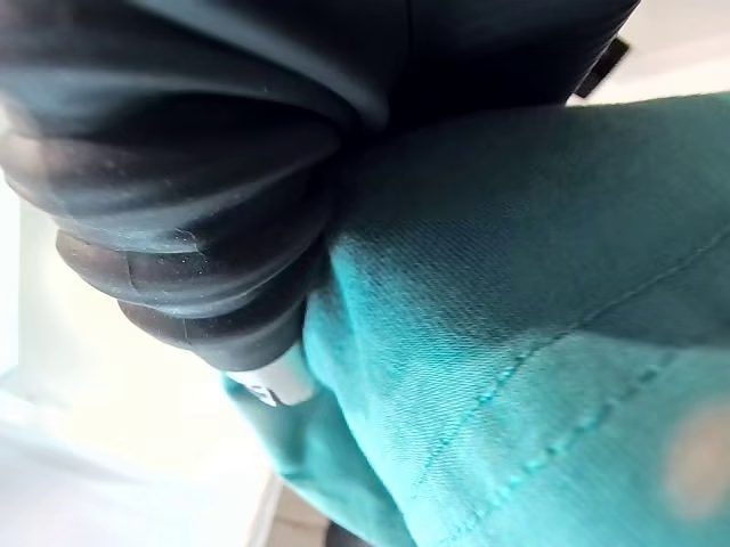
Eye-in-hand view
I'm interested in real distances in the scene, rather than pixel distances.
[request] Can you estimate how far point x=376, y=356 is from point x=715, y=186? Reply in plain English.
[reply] The estimated distance from point x=376, y=356 to point x=715, y=186 is 2.4 in.
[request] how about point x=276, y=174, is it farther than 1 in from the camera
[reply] yep
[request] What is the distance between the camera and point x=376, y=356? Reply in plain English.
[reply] The distance from the camera to point x=376, y=356 comes out to 2.6 in.
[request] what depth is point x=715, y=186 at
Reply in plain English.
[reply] The z-distance from the camera to point x=715, y=186 is 2.1 in.
